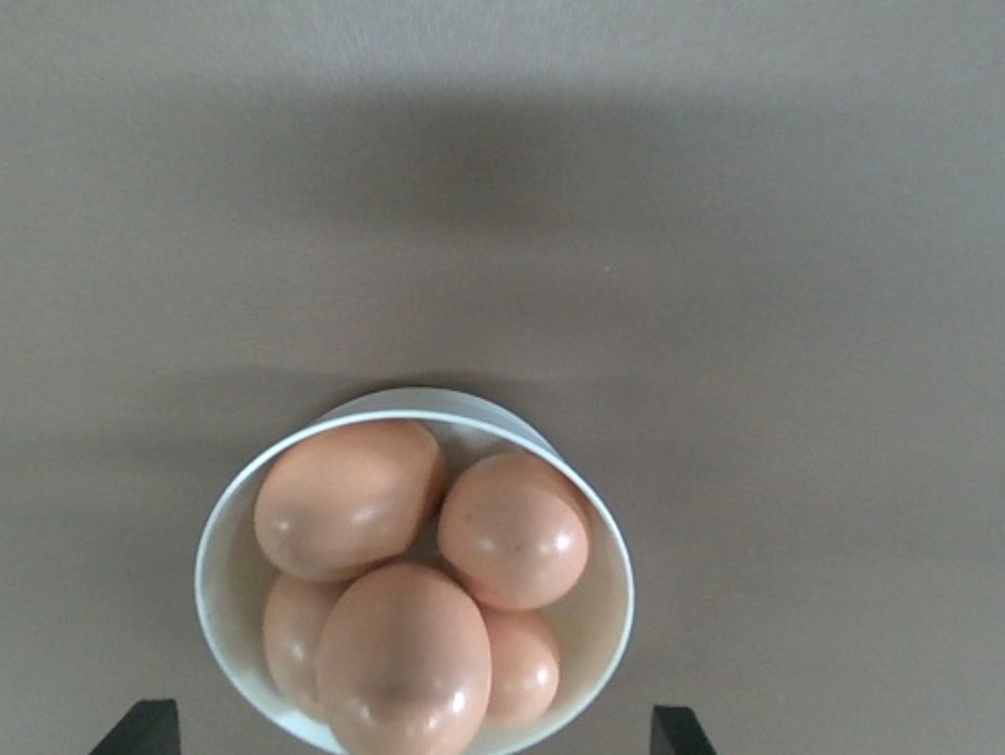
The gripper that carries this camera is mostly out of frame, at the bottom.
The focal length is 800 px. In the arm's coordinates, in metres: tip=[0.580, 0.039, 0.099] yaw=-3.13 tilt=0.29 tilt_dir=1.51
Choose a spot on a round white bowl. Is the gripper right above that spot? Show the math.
Round white bowl: at (608, 625)
Spot straight below the gripper: (433, 620)
Gap right in the image ≈ 0.048 m
Gap up in the image ≈ -0.021 m
Image right, in the arm's axes = (cos(yaw), sin(yaw)) = (cos(-3.13), sin(-3.13)) = (-1.000, -0.012)
Image up, in the arm's axes = (-sin(yaw), cos(yaw)) = (0.012, -1.000)
Move = gap right × image right + gap up × image up = 0.048 × (-1.000, -0.012) + (-0.021) × (0.012, -1.000) = (-0.048, 0.020) m
Target = tip + move = (0.580, 0.039) + (-0.048, 0.020) = (0.532, 0.059) m
Distance to move = √((-0.048)² + 0.020²) = 0.052 m
Lined up (within 0.02 m)? 0.052 ≥ 0.02, so no
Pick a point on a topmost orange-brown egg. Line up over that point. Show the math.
Topmost orange-brown egg: at (404, 669)
Spot straight below the gripper: (433, 620)
Gap right in the image ≈ -0.007 m
Gap up in the image ≈ -0.008 m
Image right, in the arm's axes = (cos(yaw), sin(yaw)) = (cos(-3.13), sin(-3.13)) = (-1.000, -0.012)
Image up, in the arm's axes = (-sin(yaw), cos(yaw)) = (0.012, -1.000)
Move = gap right × image right + gap up × image up = -0.007 × (-1.000, -0.012) + (-0.008) × (0.012, -1.000) = (0.007, 0.008) m
Target = tip + move = (0.580, 0.039) + (0.007, 0.008) = (0.587, 0.047) m
Distance to move = √(0.007² + 0.008²) = 0.011 m
Already lined up (within 0.02 m)? 0.011 < 0.02, so yes
